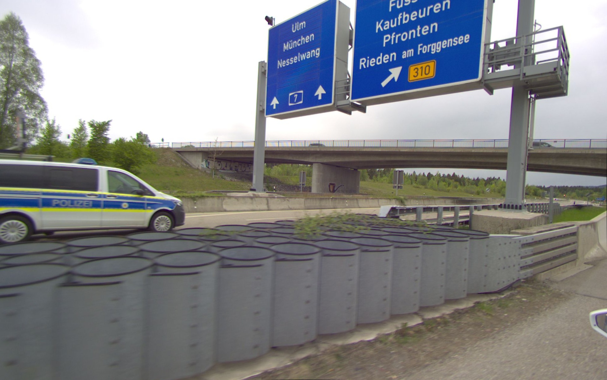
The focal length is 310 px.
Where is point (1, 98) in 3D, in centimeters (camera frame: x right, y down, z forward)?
(-2831, -838, 2898)

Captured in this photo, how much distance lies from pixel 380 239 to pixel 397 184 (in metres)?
33.1

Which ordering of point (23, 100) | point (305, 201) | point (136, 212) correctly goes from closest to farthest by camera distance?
point (136, 212)
point (305, 201)
point (23, 100)

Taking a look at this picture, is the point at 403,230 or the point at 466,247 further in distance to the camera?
the point at 403,230

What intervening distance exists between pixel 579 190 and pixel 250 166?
6119 centimetres

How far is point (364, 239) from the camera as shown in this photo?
3.81m

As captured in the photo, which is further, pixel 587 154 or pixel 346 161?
pixel 346 161

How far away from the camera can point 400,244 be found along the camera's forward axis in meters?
4.04

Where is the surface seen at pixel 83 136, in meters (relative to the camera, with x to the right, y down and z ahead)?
(-34.87, -8.35, 48.91)

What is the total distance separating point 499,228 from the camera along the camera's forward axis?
919cm

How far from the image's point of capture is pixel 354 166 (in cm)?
6009

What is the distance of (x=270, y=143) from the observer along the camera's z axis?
54821 mm

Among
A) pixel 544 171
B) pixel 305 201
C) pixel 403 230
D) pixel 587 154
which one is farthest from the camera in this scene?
pixel 544 171

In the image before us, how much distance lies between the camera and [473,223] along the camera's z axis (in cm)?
1009

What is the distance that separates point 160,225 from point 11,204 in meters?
3.21

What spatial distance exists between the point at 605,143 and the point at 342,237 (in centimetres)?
4887

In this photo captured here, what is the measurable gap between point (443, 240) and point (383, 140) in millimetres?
44953

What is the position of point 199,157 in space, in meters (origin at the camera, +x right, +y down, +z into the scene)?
(-21.29, -6.69, 62.27)

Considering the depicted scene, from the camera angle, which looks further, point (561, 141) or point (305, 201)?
point (561, 141)

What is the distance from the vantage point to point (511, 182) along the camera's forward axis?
10.9m

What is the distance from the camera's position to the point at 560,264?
597 centimetres

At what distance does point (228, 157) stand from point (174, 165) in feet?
32.6

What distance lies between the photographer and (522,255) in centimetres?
493
